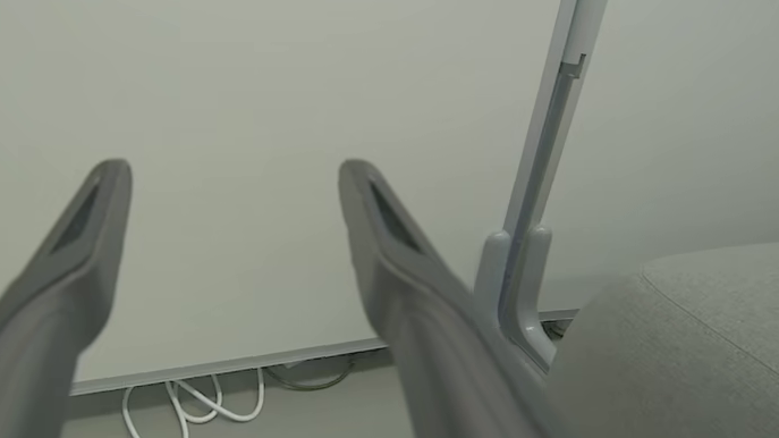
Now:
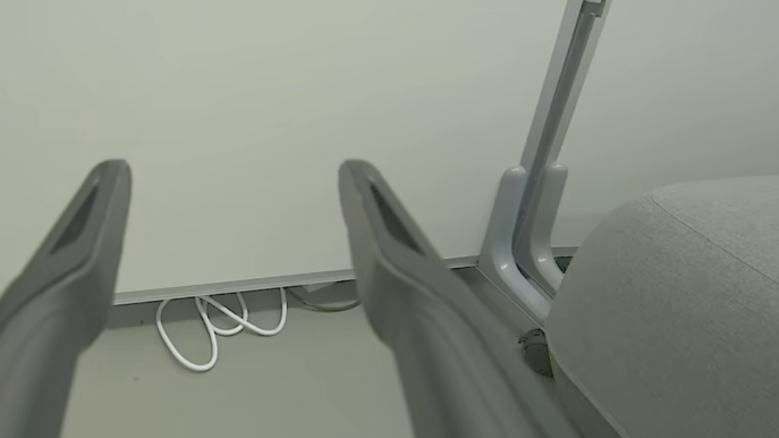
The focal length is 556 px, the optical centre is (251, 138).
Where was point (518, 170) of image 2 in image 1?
[502, 235]
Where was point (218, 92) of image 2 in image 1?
[186, 166]
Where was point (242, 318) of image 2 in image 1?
[215, 403]
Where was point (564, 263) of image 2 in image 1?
[554, 330]
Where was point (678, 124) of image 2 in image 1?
[659, 182]
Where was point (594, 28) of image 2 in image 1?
[573, 90]
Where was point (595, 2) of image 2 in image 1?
[573, 64]
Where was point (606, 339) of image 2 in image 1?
[604, 430]
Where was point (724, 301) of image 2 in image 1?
[729, 396]
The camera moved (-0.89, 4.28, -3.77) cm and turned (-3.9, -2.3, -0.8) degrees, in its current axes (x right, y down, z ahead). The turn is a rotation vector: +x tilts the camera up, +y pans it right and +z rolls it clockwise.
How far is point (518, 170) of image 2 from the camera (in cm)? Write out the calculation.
Match in image 1: (502, 235)
Lens distortion: small
Corrected for the turn = (502, 235) rotated by (3.9, 2.3, 0.8) degrees = (526, 202)
Shift in y = 202 - 170 = 32 px
Pixels from centre = 202 - 138 = 64 px
Depth = (focal length × move down - pixels from centre × move ahead) / shift = (556 × 4.28 - 64 × (-3.77)) / 32 = (2379.68 - (-241.28)) / 32 = 2620.96 / 32 = 81.9 cm
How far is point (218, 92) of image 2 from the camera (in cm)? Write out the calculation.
Match in image 1: (186, 166)
Lens distortion: small
Corrected for the turn = (186, 166) rotated by (3.9, 2.3, 0.8) degrees = (208, 127)
Shift in y = 127 - 92 = 35 px
Pixels from centre = 127 - 138 = -11 px
Depth = (focal length × move down - pixels from centre × move ahead) / shift = (556 × 4.28 - (-11) × (-3.77)) / 35 = (2379.68 - 41.47) / 35 = 2338.21 / 35 = 66.8 cm
